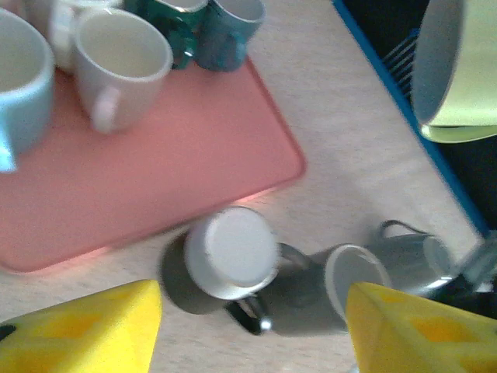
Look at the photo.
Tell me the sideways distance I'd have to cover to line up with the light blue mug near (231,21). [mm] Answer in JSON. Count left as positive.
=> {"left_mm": 28}
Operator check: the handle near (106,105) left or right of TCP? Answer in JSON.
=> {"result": "left"}
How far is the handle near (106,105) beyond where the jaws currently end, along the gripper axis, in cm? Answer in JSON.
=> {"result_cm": 18.2}
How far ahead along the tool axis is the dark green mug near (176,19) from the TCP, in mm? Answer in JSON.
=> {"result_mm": 287}
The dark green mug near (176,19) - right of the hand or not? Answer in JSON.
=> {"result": false}
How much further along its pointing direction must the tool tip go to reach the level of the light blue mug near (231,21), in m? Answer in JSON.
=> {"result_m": 0.344}
